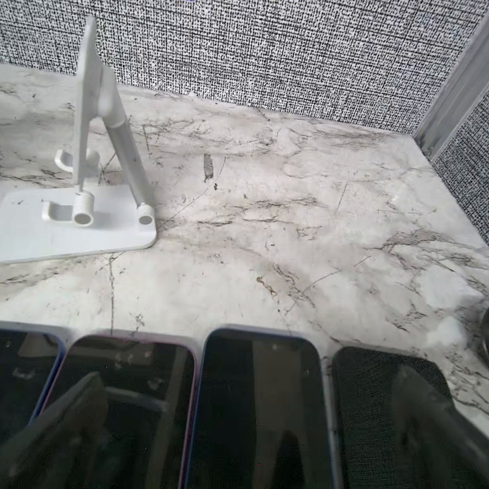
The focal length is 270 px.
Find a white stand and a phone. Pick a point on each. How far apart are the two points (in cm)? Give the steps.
White stand: pixel (27, 230), depth ≈ 19.6 cm
Phone: pixel (260, 443), depth ≈ 13.7 cm
Gap in the image plane ≈ 19.1 cm
Depth gap = 19.6 - 13.7 = 5.9 cm
Straight-line distance = sqrt(gap in the image plane^2 + depth gap^2) = sqrt(19.1^2 + 5.9^2) = 20.0 cm
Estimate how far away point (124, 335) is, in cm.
16.8
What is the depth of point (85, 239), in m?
0.20
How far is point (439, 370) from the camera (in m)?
0.18
